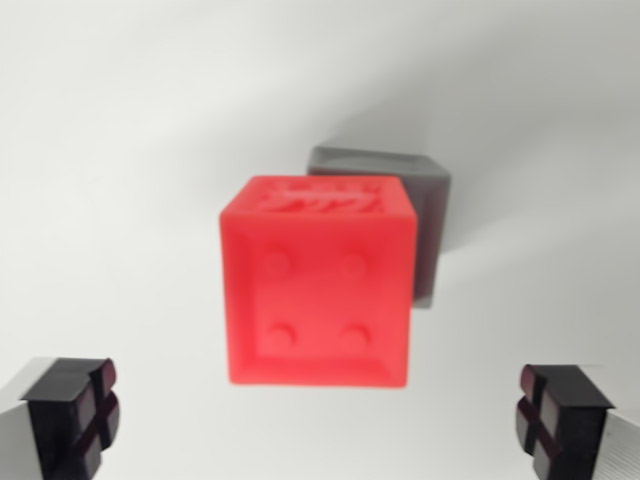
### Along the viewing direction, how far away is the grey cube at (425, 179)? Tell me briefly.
18.4 cm or so.

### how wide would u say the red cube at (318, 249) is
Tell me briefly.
Close to 5.2 cm.

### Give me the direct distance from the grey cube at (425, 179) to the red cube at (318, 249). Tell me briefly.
Looks like 6.4 cm.

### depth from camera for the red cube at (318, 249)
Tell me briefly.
The red cube at (318, 249) sits about 13.8 cm away.

